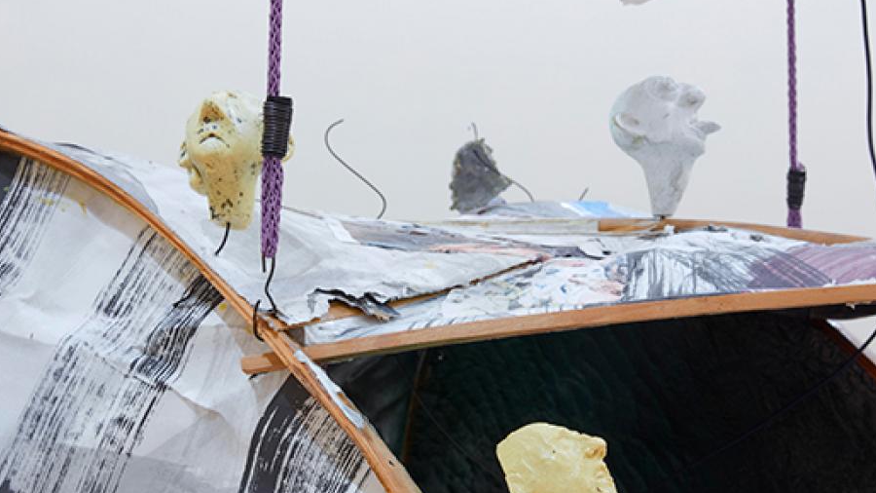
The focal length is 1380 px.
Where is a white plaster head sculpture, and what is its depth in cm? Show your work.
Location: (661, 135)
Opposite edges: (652, 77), (672, 214)
Size in the image = sqrt((672 - 652)^2 + (214 - 77)^2) = 138 px
Real size ≈ 10.0 cm
Distance = focal length * real size / size in the image = 1380 * 10.0 / 138 = 100.0 cm
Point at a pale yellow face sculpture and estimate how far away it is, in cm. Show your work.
Location: (226, 154)
Opposite edges: (225, 92), (228, 224)
Size in the image = sqrt((228 - 225)^2 + (224 - 92)^2) = 132 px
Real size ≈ 7.6 cm
Distance = focal length * real size / size in the image = 1380 * 7.6 / 132 = 79.5 cm
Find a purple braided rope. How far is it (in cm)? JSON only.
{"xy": [793, 74], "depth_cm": 99.1}
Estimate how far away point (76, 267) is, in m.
0.814
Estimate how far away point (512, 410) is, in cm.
106.2
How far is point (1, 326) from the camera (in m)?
0.802
